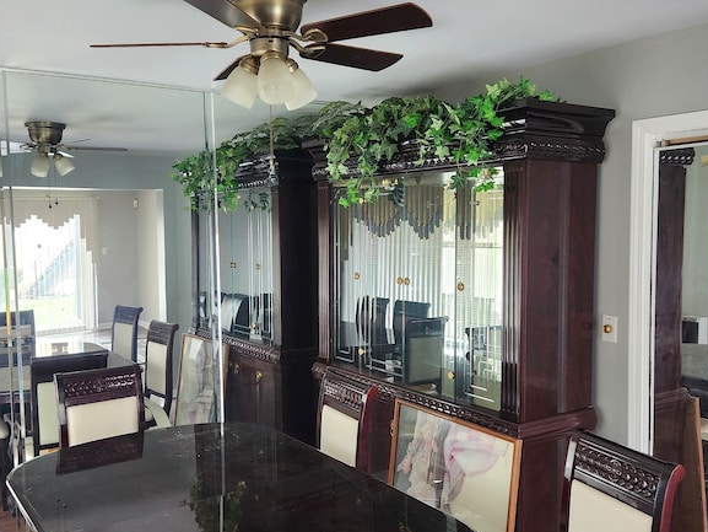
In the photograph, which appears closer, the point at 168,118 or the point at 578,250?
the point at 578,250

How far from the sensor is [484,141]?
106 inches

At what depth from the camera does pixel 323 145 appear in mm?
3658

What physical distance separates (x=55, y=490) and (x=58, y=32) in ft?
5.55

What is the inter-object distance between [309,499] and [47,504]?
819 millimetres

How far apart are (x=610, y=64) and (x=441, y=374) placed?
1.57m

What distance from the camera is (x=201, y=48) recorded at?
9.28 feet

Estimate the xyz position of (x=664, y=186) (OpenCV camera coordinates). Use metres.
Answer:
(1.28, -0.33, 2.76)

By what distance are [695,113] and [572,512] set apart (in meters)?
1.58

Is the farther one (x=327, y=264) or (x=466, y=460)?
(x=327, y=264)

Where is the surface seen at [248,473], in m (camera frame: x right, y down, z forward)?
(-0.37, 0.72, 2.32)

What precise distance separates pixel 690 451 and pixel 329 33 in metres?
2.21

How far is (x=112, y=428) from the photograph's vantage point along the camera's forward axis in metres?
3.03

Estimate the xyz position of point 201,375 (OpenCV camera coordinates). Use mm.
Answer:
(-929, 667, 4071)

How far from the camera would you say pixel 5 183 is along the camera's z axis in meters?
3.20

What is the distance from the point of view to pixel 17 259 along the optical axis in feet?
10.7

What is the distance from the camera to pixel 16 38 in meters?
2.66

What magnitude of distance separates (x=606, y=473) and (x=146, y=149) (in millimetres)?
2964

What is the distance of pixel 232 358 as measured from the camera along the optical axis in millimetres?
4470

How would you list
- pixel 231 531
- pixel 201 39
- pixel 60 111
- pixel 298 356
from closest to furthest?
pixel 231 531 → pixel 201 39 → pixel 60 111 → pixel 298 356

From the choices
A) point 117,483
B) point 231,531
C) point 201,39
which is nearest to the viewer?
point 231,531

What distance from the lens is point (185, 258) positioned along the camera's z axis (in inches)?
155

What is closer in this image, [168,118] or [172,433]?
[172,433]
